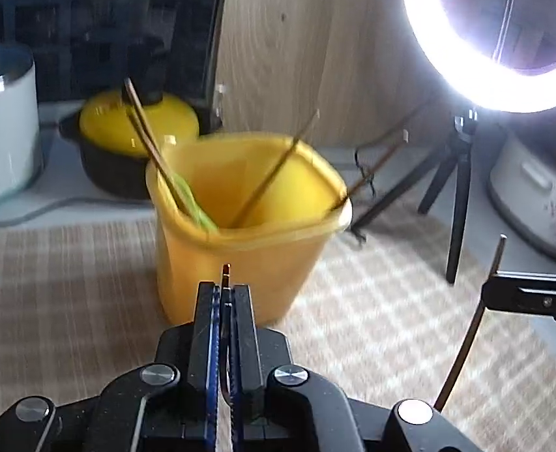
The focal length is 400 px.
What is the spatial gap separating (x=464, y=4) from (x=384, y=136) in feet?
1.098

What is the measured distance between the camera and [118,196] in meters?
0.440

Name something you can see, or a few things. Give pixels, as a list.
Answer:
- yellow-lidded pot (129, 135)
- dark window (24, 10)

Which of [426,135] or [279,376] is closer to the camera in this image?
[279,376]

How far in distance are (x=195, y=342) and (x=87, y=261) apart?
32.1 cm

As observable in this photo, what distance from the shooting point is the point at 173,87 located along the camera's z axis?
0.613 metres

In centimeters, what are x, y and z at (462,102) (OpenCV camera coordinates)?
(21.3, -13.3, 40.6)

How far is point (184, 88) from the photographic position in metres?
0.622

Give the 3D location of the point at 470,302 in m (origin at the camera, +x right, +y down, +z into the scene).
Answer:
(0.244, 0.099, 0.461)

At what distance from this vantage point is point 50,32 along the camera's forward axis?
0.457 m

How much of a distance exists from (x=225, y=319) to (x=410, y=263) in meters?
0.427

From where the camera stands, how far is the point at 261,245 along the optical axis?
0.832ft

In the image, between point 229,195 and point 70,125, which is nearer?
point 229,195

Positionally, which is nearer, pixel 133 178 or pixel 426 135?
pixel 133 178

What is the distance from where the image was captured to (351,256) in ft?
1.563

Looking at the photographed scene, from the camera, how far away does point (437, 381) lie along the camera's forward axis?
36.4 cm

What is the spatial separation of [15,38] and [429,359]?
0.667 meters

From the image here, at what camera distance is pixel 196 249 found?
24.8cm
